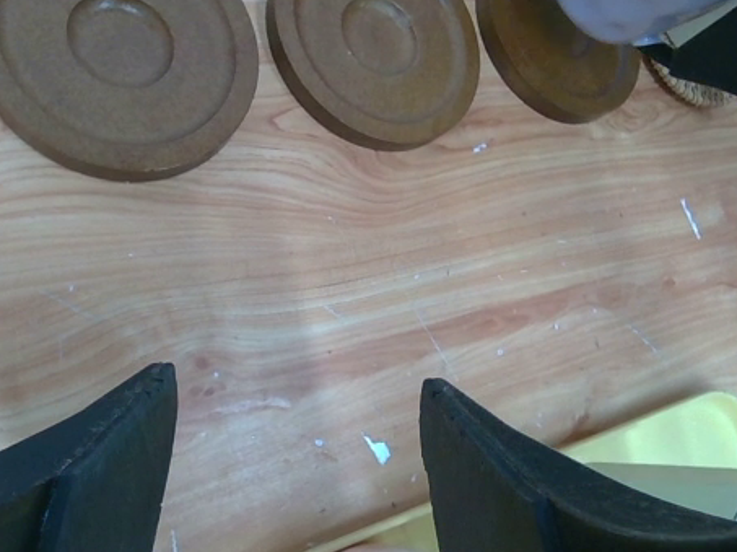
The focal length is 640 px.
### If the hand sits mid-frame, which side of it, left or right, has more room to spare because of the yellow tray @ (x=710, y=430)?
left

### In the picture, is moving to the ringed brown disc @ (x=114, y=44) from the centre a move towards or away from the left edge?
towards

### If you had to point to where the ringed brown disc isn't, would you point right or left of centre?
right

